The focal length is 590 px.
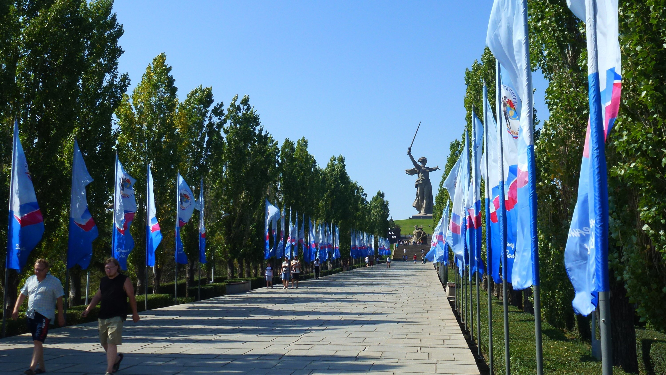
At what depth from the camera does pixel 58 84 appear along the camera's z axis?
16344 mm

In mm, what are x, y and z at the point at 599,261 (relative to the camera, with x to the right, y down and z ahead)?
(1979, 549, 4422)

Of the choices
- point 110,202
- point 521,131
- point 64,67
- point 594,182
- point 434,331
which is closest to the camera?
point 594,182

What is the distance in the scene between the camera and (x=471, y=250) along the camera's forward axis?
437 inches

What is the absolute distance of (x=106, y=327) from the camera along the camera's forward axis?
26.5 ft

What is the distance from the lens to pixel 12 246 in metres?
12.1

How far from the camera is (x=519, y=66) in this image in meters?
6.60

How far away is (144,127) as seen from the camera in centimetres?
2478

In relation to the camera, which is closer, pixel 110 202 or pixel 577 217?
pixel 577 217

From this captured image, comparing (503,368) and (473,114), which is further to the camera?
(473,114)

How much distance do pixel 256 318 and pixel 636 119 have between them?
11.9 m

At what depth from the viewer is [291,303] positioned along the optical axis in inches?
862

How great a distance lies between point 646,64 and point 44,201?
1466 centimetres

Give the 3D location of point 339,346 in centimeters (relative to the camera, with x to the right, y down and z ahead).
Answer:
(13, 301, 1126)

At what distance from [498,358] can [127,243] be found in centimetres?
1095

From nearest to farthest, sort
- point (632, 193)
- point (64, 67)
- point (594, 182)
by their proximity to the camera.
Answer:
point (594, 182) < point (632, 193) < point (64, 67)

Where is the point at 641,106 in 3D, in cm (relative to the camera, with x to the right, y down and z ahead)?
(391, -103, 755)

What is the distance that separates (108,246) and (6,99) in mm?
11926

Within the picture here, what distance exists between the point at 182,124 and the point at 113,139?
844 cm

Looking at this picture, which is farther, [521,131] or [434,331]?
[434,331]

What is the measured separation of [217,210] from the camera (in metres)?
32.5

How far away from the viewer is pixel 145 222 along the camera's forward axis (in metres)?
23.8

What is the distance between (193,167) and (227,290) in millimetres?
6118
